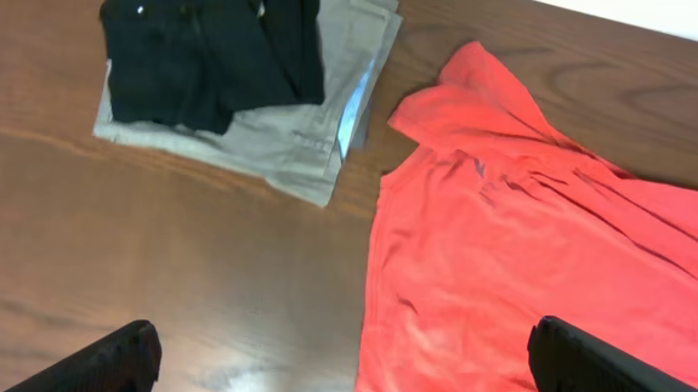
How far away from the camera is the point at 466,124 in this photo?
503mm

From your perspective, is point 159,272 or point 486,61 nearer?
point 159,272

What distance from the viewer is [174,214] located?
1.545 feet

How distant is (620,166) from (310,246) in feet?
1.35

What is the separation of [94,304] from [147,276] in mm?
68

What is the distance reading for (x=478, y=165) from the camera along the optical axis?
1.633ft

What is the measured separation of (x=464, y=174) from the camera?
491 millimetres

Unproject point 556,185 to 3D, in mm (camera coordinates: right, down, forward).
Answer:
(264, -14, 501)

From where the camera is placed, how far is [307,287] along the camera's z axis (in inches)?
18.31

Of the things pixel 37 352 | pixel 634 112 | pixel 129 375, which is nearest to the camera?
pixel 129 375

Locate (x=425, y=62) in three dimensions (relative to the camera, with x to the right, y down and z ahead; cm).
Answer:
(10.0, -17.4, 51.6)

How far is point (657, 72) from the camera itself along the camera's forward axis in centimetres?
53.0

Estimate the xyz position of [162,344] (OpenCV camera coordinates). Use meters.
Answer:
(-0.215, 0.170, 0.447)

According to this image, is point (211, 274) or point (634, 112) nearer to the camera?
point (211, 274)

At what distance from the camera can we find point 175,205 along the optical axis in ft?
1.55

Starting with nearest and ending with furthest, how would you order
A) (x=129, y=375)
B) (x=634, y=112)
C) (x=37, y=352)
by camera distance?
(x=129, y=375)
(x=37, y=352)
(x=634, y=112)

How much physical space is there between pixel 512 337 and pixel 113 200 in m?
0.51

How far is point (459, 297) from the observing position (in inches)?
18.53

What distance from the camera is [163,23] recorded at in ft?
1.24

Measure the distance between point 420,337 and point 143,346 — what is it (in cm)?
41.6

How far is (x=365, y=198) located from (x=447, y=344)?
0.20 metres

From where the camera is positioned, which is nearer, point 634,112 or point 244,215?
point 244,215

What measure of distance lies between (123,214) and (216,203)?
11.2 cm
